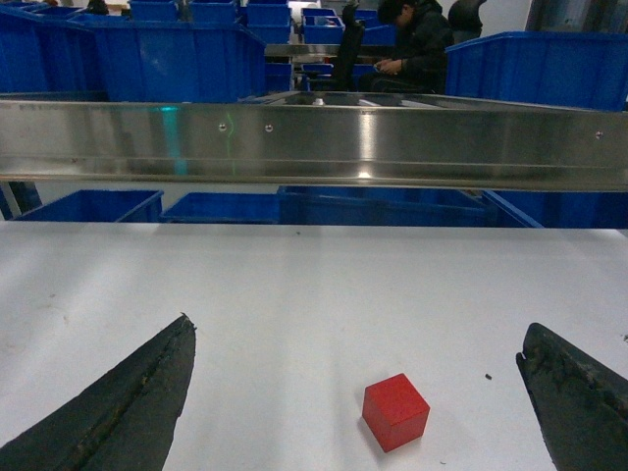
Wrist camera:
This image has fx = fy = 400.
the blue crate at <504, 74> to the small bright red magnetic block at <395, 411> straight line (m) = 0.905
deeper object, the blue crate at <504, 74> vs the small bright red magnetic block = blue crate
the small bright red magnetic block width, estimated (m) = 0.045
